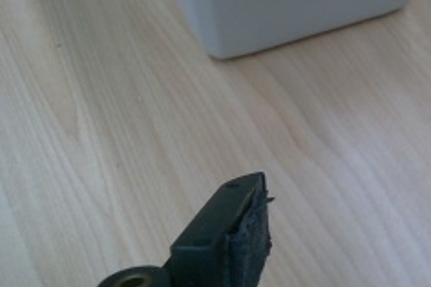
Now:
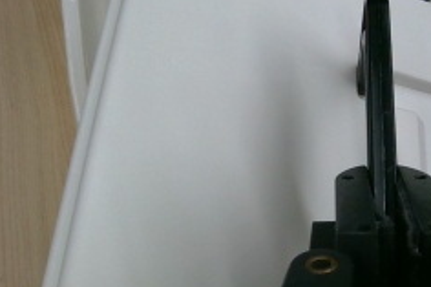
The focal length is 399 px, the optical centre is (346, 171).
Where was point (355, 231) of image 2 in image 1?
on the gripper
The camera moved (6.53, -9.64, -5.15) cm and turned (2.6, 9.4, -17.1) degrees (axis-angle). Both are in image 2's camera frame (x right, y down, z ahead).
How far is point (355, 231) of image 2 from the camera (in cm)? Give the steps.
In image 1: it moves with the camera, so can't triangulate
Depth: about 7.9 cm
